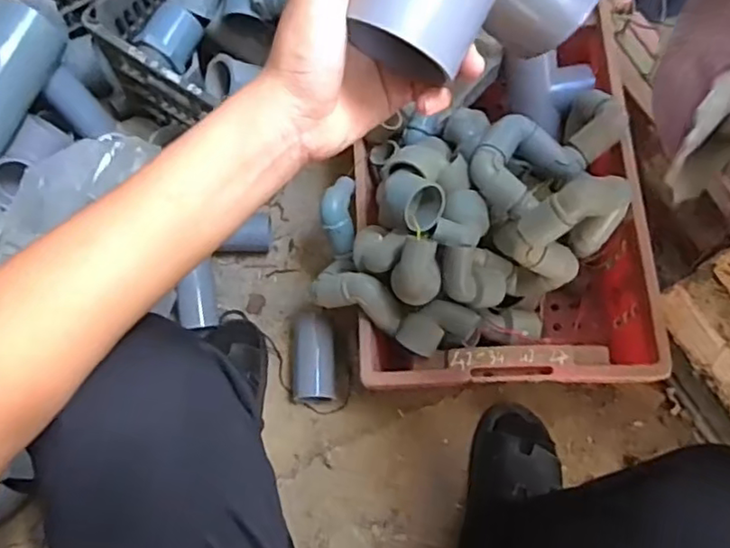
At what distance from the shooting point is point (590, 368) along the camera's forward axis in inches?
27.97

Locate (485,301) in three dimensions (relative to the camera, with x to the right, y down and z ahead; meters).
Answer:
(0.136, 0.032, 0.702)

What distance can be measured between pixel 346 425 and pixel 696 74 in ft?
2.059

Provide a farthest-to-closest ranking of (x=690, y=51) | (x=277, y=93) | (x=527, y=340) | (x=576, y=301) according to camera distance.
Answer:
(x=576, y=301), (x=527, y=340), (x=690, y=51), (x=277, y=93)

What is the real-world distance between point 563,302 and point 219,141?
0.662 m

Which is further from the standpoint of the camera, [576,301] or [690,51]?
[576,301]

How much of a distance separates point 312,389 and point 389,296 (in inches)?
7.47

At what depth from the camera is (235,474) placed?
0.371 metres

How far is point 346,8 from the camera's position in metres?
0.306

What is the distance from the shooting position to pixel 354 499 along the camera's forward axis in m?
0.809

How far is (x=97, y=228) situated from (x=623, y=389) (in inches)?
29.42

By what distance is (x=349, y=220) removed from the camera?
2.635 ft

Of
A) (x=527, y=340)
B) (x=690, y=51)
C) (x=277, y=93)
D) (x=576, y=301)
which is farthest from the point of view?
(x=576, y=301)

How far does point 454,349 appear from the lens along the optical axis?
2.390 ft

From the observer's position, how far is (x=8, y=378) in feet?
0.945

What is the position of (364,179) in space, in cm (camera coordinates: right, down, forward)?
(-0.2, -12.4, 82.5)

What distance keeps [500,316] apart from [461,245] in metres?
0.117

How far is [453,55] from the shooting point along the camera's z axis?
31.3 cm

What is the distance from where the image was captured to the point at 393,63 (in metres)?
0.360

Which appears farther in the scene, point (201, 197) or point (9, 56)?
point (9, 56)

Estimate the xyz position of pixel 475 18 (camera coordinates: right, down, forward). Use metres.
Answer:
(0.054, -0.124, 0.312)

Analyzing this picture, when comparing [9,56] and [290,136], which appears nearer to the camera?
[290,136]

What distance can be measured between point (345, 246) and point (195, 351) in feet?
1.476
